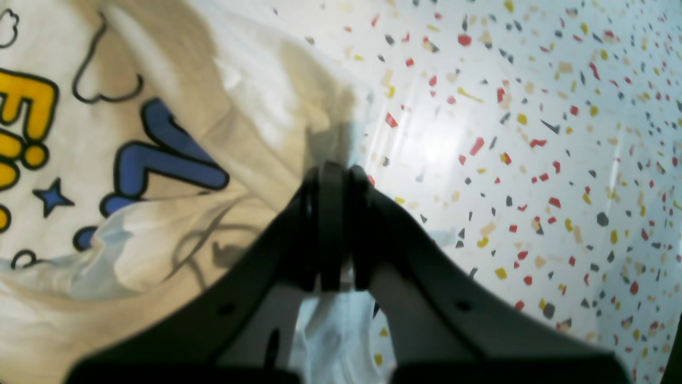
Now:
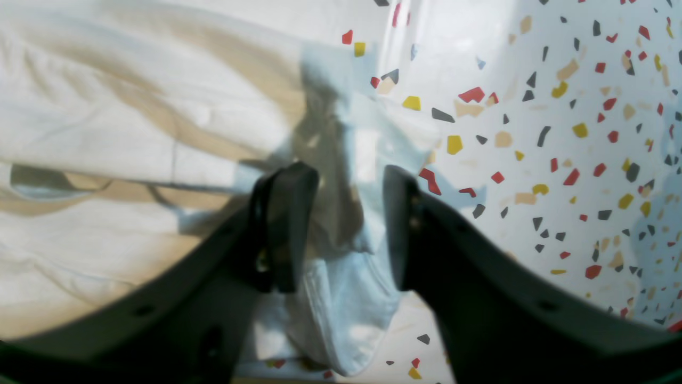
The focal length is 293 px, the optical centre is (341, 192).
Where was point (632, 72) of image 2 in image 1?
[541, 233]
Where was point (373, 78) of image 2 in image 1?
hidden
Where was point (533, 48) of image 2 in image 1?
[461, 212]
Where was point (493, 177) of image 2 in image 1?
hidden
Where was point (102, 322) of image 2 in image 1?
on the gripper
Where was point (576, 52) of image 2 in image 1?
[494, 216]
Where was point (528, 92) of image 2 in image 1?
[459, 241]
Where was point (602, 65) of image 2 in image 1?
[514, 227]
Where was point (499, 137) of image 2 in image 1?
hidden
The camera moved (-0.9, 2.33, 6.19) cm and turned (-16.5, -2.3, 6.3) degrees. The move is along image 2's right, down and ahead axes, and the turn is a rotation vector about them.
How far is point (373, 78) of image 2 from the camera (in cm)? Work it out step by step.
Same point in image 1: hidden, so can't triangulate
Depth by eye ~ 17.3 cm
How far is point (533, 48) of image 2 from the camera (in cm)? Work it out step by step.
Same point in image 1: (461, 212)
Lens distortion: small
Without the rotation = (461, 212) rotated by (16.5, 2.3, -6.3) degrees = (476, 111)
Parallax in y = 111 - 48 = 63 px
Pixels from centre = 111 - 192 = -81 px
Depth = (focal length * move down - pixels from centre * move ahead) / parallax = (293 * 2.33 - (-81) * 6.19) / 63 = (682.69 - (-501.39)) / 63 = 1184.08 / 63 = 18.8 cm
